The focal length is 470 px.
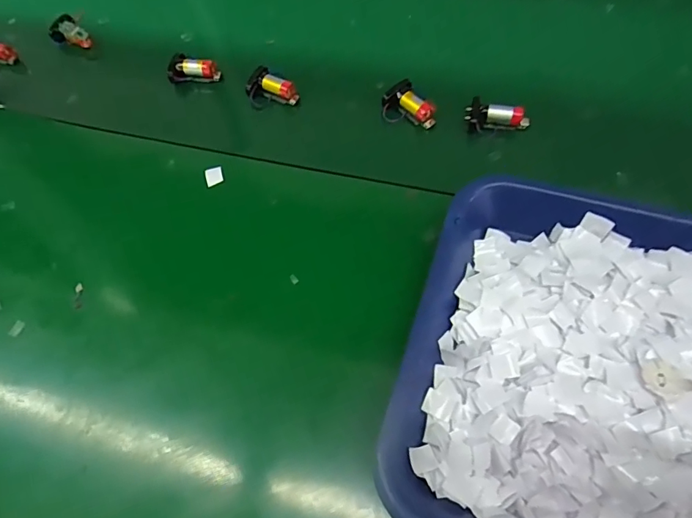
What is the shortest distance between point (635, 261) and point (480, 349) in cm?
13.4

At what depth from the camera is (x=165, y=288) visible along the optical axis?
2.523ft

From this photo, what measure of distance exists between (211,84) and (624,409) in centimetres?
46.4

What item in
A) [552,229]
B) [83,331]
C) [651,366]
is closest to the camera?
[651,366]

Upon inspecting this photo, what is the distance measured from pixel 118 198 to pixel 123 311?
18.0 centimetres

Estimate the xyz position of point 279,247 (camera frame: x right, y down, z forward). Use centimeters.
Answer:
(-11.4, -1.9, 79.6)

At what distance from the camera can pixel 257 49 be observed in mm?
502

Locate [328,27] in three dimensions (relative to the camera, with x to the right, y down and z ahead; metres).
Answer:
(-0.019, -0.249, 0.501)

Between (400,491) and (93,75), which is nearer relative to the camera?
(400,491)

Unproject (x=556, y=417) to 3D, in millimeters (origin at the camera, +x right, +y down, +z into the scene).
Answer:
(129, 97, 285)

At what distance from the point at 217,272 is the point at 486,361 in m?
0.58

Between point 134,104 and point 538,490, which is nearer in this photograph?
point 538,490

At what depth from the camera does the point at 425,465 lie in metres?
0.29

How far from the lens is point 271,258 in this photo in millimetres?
797

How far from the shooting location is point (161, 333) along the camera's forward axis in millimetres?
768

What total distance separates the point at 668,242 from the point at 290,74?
14.58 inches

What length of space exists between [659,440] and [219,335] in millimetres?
649

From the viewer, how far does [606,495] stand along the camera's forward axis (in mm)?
269

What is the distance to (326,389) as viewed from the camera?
0.78 meters

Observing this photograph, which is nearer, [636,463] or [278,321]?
[636,463]

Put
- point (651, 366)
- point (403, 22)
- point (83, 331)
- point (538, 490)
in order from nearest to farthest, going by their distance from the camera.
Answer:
point (538, 490)
point (651, 366)
point (403, 22)
point (83, 331)

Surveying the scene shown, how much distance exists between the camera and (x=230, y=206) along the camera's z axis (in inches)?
30.77

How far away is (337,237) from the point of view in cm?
78.1
